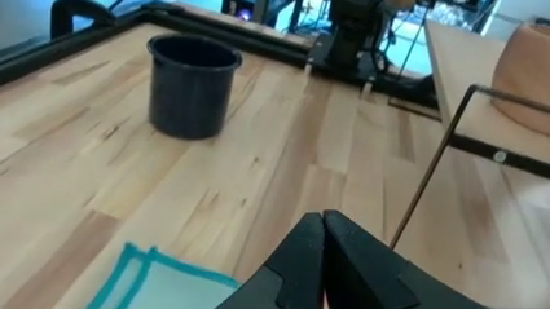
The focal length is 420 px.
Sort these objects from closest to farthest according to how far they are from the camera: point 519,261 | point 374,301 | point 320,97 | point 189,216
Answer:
1. point 374,301
2. point 189,216
3. point 519,261
4. point 320,97

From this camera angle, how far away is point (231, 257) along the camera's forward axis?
342mm

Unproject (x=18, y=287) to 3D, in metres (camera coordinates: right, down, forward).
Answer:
(-0.170, 0.088, 0.277)

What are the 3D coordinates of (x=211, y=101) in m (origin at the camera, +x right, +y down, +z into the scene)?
(-0.068, -0.057, 0.455)

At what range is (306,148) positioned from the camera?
52.0cm

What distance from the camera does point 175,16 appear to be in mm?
796

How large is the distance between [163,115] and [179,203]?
123 mm

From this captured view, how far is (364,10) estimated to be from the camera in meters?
0.655

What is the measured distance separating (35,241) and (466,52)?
1.610 feet

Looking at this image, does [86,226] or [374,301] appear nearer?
[374,301]

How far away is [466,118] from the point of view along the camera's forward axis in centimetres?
31.1

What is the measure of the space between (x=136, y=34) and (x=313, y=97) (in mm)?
320

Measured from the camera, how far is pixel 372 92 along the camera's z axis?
734 millimetres

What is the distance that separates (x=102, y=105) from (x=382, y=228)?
0.344 metres

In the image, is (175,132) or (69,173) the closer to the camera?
(69,173)

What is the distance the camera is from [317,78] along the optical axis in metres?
0.729

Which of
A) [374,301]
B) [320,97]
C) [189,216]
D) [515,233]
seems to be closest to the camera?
[374,301]

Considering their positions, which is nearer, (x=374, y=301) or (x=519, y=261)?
(x=374, y=301)

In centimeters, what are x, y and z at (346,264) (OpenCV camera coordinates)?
(1.3, 2.1, 7.9)

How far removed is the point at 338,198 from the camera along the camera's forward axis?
444mm

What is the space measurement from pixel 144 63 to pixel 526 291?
551mm

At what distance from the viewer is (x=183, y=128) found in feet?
1.522

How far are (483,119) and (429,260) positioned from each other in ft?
0.491
